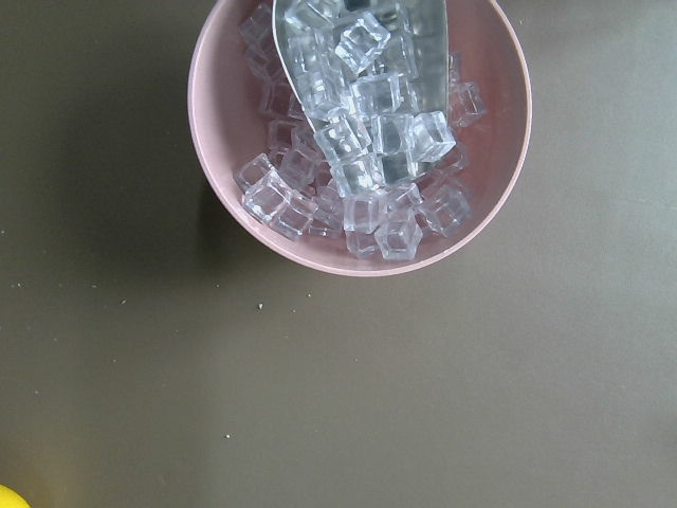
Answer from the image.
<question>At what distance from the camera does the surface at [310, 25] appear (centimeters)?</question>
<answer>About 28.0 centimeters.</answer>
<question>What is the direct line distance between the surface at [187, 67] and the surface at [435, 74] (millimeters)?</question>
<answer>They're about 186 millimeters apart.</answer>
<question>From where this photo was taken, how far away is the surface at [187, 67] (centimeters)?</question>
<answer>Depth: 36.3 centimeters.</answer>
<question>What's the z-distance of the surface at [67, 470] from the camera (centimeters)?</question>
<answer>That's 35.1 centimeters.</answer>
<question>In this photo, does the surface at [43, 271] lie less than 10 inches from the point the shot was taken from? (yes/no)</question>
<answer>no</answer>
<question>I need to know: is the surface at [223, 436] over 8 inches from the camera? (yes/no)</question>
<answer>yes</answer>
